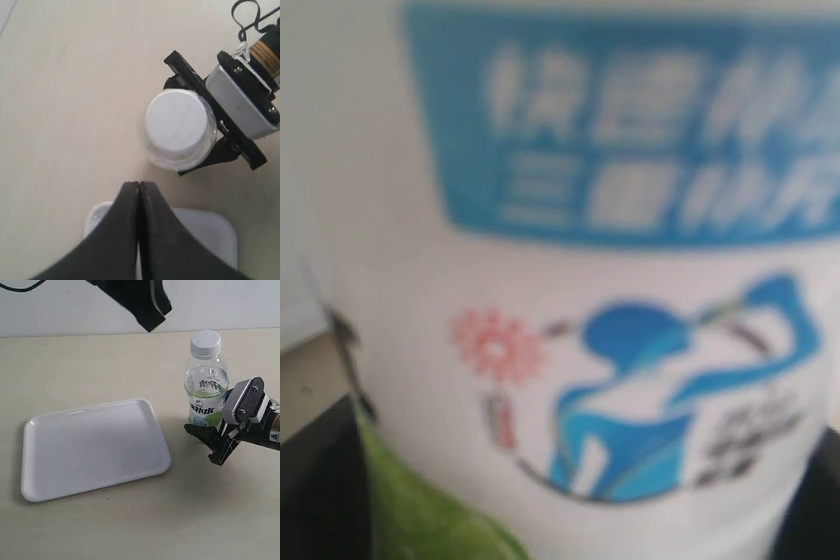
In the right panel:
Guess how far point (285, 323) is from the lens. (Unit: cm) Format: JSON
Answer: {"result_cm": 17.7}
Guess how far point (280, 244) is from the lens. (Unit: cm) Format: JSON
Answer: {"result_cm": 19.8}
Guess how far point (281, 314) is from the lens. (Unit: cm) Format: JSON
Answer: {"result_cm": 18.0}
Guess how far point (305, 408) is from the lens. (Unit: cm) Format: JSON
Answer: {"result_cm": 16.1}
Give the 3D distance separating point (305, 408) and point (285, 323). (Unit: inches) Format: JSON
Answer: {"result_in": 1.2}
